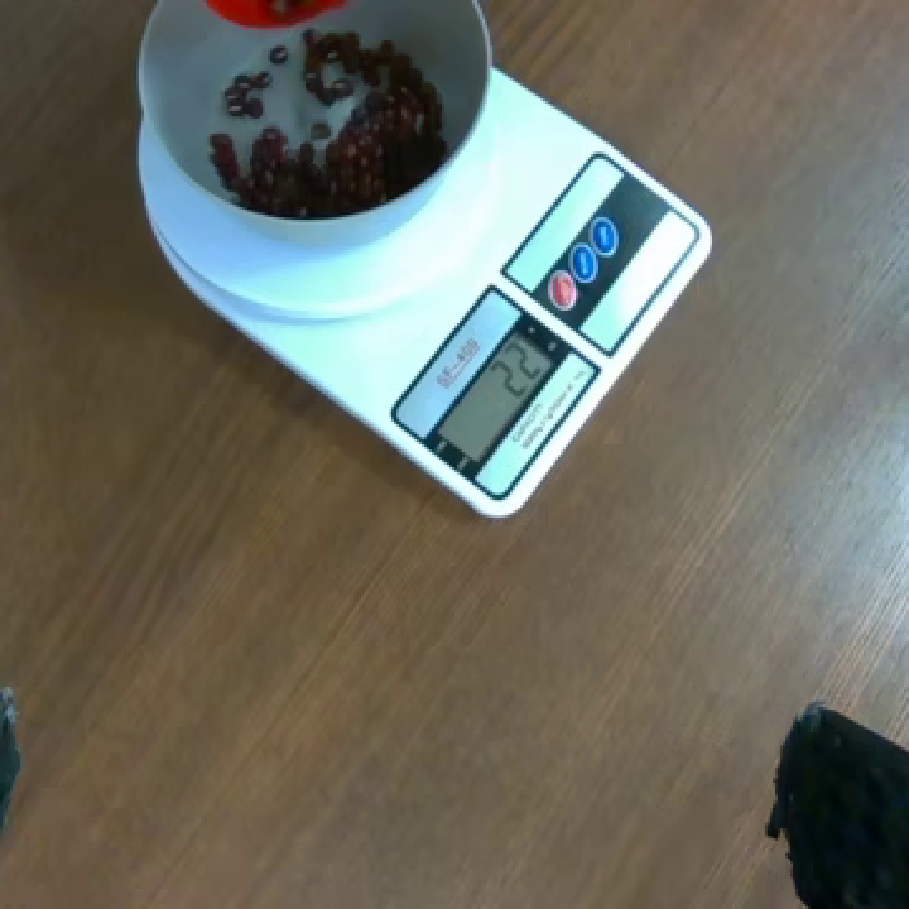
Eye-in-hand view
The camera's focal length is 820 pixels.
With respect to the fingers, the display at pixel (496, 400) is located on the right.
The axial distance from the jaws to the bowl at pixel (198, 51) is 27 centimetres.
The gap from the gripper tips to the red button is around 26 centimetres.
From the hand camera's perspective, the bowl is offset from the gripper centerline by 7 centimetres up.
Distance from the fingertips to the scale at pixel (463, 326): 24 centimetres.
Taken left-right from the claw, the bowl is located 8 centimetres to the left.
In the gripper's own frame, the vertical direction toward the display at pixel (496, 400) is down.
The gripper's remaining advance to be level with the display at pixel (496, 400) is 23 centimetres.
